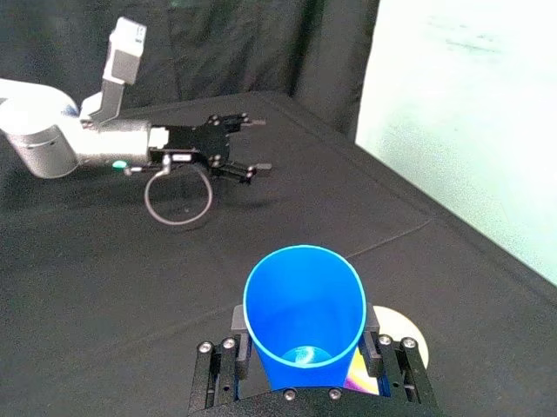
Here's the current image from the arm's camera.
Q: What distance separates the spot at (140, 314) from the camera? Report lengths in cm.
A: The spot at (140, 314) lies at roughly 35.8 cm from the camera.
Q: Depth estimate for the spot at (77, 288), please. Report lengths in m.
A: The spot at (77, 288) is at a depth of 0.380 m.
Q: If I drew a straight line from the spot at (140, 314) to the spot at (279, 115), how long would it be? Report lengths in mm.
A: The spot at (140, 314) and the spot at (279, 115) sit about 545 mm from each other.
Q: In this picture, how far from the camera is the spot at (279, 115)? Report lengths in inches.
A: The z-distance from the camera to the spot at (279, 115) is 30.3 in.
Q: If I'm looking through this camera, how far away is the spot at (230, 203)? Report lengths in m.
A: The distance from the camera to the spot at (230, 203) is 0.512 m.
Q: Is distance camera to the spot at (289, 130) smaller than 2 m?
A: yes
